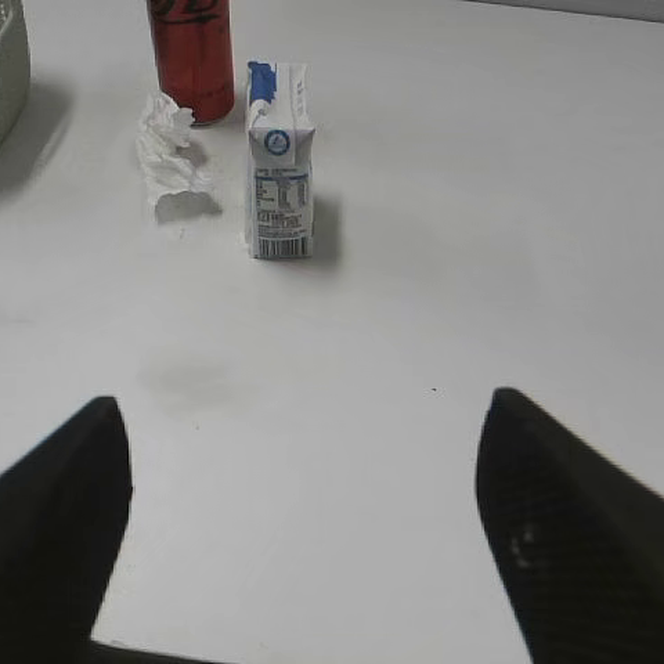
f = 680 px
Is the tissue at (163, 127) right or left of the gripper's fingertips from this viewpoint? left
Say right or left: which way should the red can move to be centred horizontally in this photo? right
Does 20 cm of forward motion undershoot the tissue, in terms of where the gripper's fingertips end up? Yep
